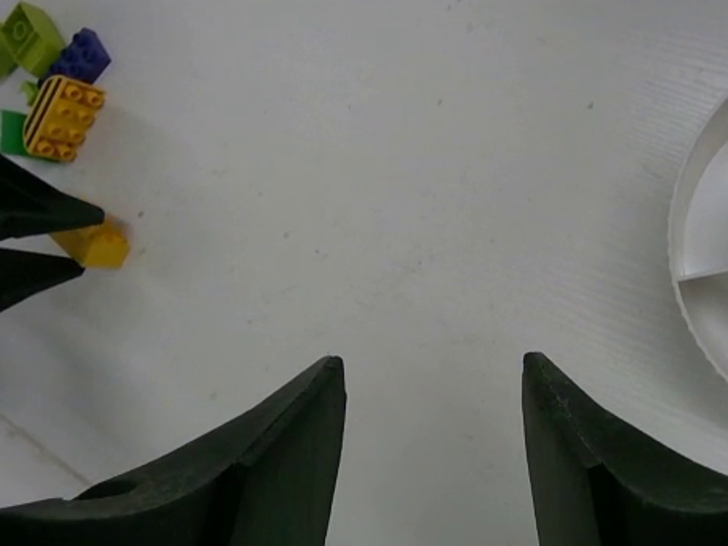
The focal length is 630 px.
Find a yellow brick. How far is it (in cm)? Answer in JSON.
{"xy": [65, 107], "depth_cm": 44.5}
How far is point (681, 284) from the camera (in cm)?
22.7
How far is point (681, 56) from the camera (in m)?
0.313
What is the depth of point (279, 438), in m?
0.095
